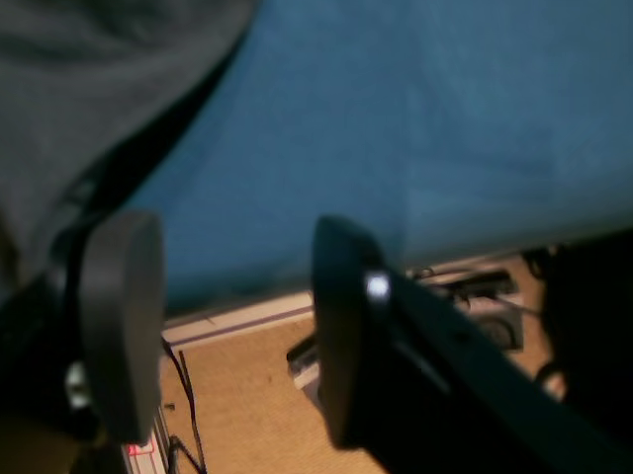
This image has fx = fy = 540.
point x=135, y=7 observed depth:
0.170 metres
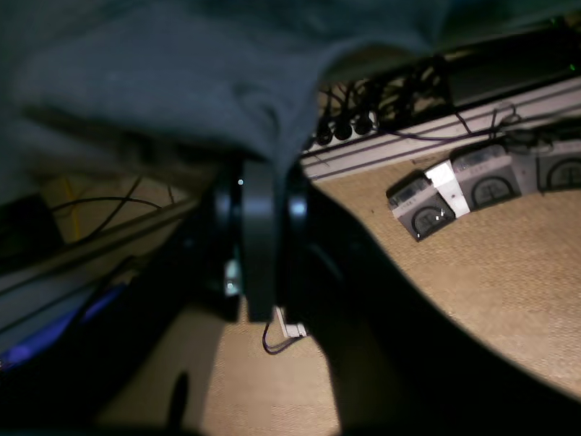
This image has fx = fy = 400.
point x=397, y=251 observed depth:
0.886 metres
